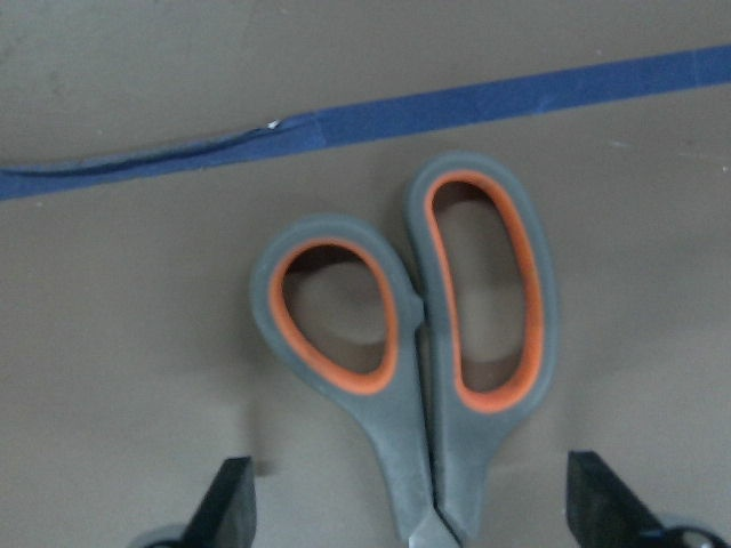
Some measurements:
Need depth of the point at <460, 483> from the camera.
0.146m.
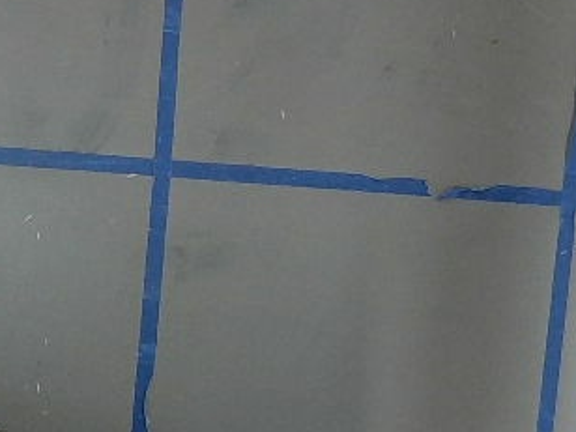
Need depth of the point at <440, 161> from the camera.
0.511m.
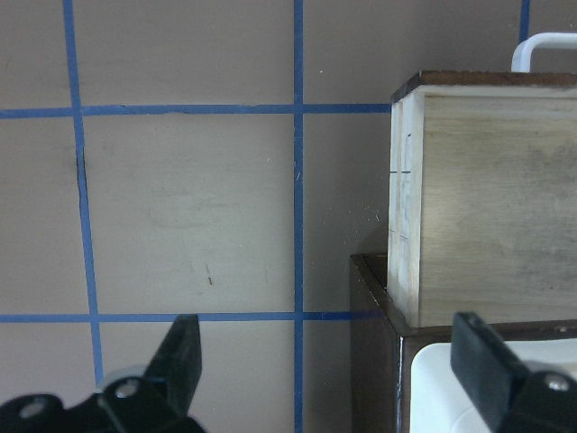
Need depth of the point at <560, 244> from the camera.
0.349m.
